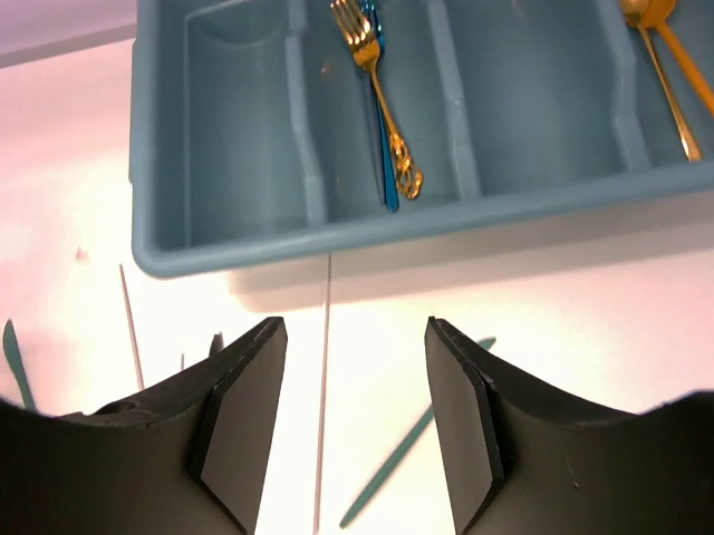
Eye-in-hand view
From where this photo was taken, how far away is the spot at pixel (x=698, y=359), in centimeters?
Close to 32.0 cm.
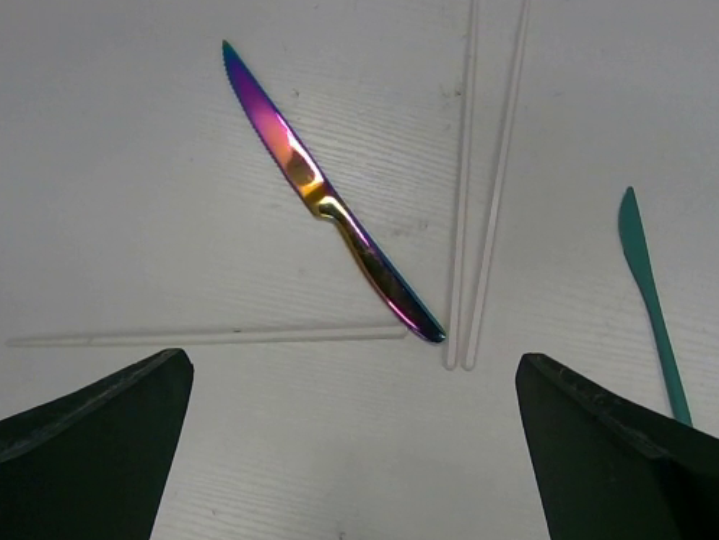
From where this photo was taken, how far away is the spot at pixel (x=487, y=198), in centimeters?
Close to 33.1 cm.
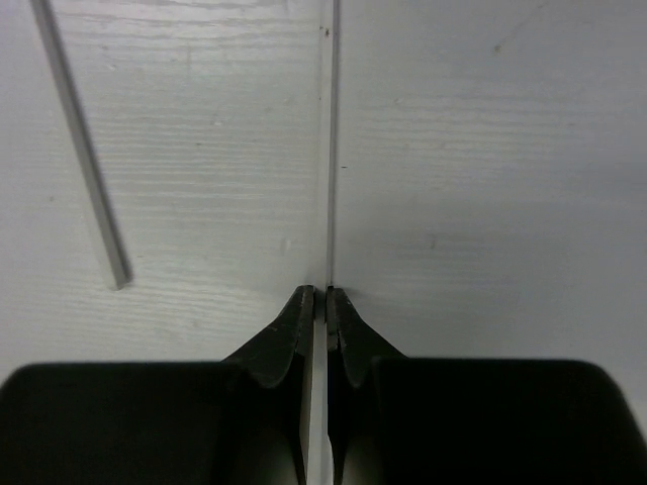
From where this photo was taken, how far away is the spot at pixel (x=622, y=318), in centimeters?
Close to 15.0 cm.
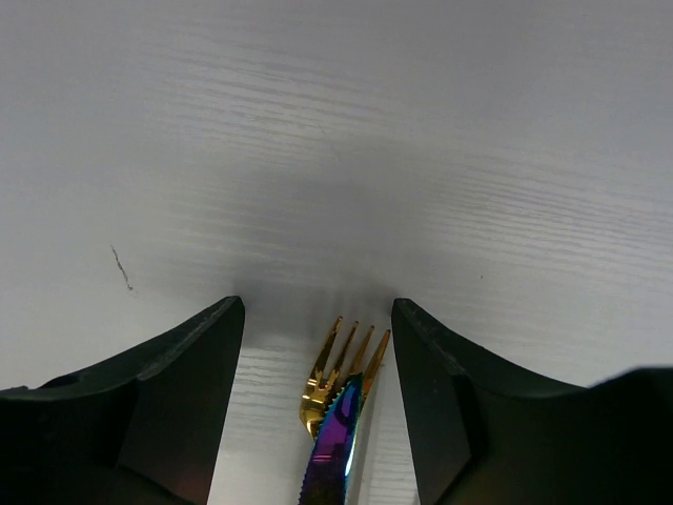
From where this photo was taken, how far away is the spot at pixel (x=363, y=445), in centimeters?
Close to 16.1 cm.
